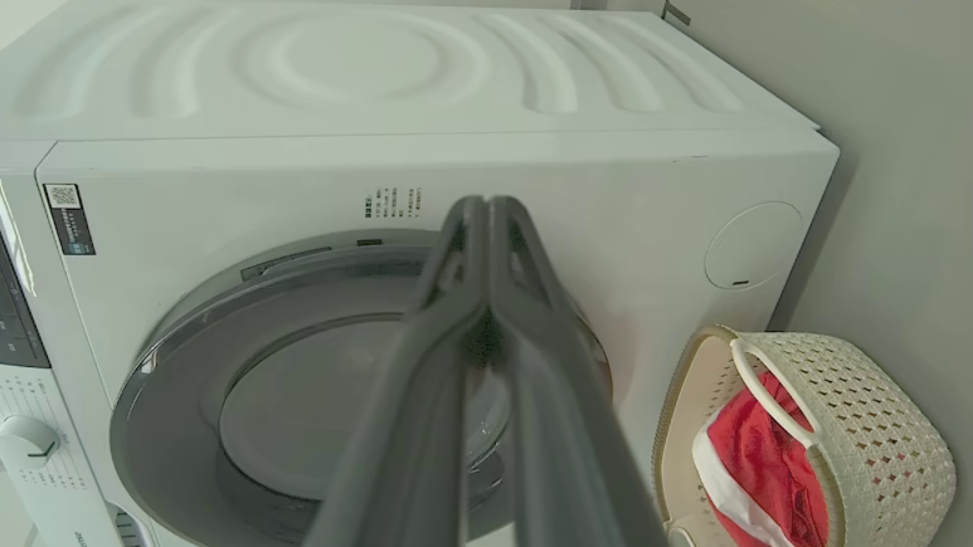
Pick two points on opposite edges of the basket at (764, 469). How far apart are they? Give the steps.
True size ~ 27.6 cm
Edges: (655, 469), (954, 469)
Size in the image = 954 - 655 = 299 px
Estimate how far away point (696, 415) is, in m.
0.62
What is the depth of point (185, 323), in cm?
49.0
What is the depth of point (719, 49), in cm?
78.0
